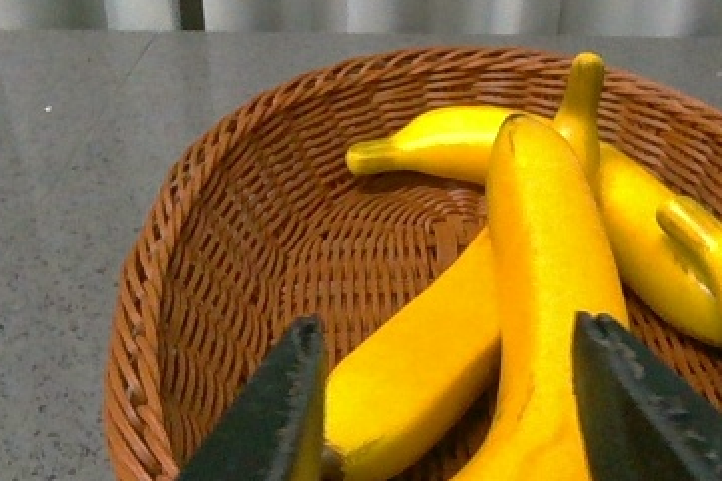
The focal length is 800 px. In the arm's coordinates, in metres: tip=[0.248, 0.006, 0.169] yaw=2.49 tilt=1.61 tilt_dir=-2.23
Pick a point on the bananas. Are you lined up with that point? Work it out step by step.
Bananas: at (545, 346)
Going straight down, the gripper lands: below the image
Error right in the image ≈ 0.046 m
Error up in the image ≈ 0.100 m
Image right, in the arm's axes = (cos(yaw), sin(yaw)) = (cos(2.49), sin(2.49)) = (-0.795, 0.606)
Image up, in the arm's axes = (-sin(yaw), cos(yaw)) = (-0.606, -0.795)
Move = error right · image right + error up · image up = 0.046 · (-0.795, 0.606) + 0.100 · (-0.606, -0.795) = (-0.097, -0.052) m
Target = tip + move = (0.248, 0.006) + (-0.097, -0.052) = (0.151, -0.046) m
Length of the move = √((-0.097)² + (-0.052)²) = 0.110 m
Lined up (within 0.02 m)? 0.110 ≥ 0.02, so no
